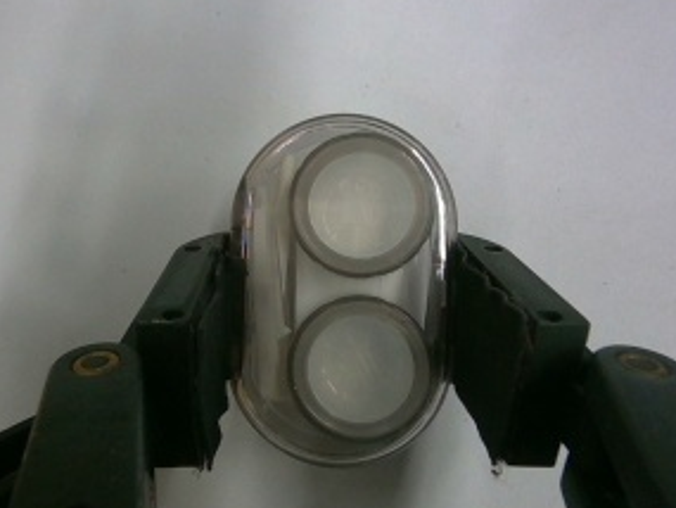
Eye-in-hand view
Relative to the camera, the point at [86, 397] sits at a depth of 5.8 cm.
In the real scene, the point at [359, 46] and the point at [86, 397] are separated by 10.5 cm, point to point.
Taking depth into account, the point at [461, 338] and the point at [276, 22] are 9.1 cm apart.
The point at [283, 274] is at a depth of 8.6 cm.
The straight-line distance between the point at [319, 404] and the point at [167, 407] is 2.5 cm.
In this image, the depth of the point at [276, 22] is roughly 13.0 cm.
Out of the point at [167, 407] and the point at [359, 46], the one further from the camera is the point at [359, 46].
